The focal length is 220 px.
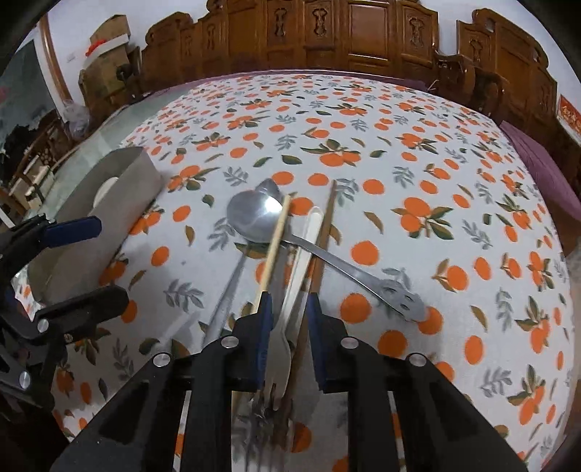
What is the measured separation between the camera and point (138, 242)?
187mm

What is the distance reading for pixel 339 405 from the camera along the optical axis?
102 millimetres

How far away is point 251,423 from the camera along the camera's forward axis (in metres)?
0.099

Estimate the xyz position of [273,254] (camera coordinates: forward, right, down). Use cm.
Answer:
(15.4, -1.0, 0.6)

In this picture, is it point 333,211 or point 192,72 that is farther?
point 192,72

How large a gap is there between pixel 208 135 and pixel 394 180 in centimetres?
25.8

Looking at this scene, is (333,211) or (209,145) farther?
(209,145)

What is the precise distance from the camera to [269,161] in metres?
0.228

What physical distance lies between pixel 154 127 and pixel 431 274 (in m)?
0.533

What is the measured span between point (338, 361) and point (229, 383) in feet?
0.128

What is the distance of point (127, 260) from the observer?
0.577 ft

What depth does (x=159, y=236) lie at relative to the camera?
18.6cm

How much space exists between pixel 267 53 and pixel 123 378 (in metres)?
1.390

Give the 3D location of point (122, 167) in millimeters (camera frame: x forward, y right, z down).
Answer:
(237, -234, -109)

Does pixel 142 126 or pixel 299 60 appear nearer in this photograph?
pixel 142 126

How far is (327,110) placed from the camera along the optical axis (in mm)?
297

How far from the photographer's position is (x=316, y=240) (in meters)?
0.164
